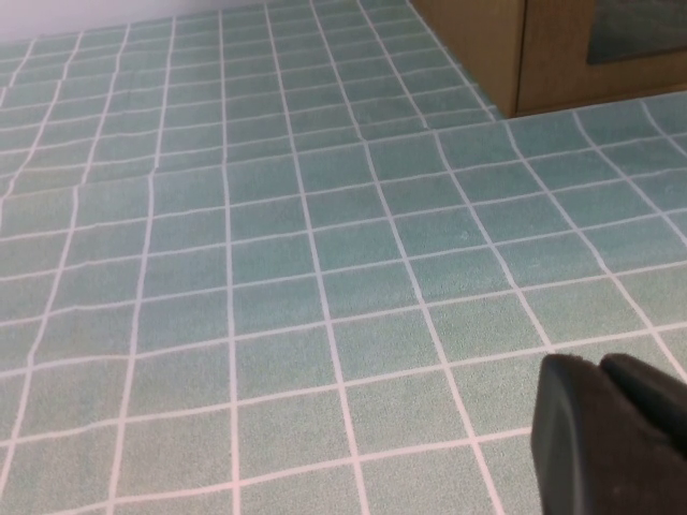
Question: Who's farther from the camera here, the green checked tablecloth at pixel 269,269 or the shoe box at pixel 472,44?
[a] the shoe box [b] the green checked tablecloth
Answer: [a] the shoe box

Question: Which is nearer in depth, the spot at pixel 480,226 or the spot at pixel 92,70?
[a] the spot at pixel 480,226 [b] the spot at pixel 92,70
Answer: [a] the spot at pixel 480,226

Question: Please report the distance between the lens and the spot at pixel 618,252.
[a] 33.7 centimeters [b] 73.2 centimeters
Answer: [a] 33.7 centimeters

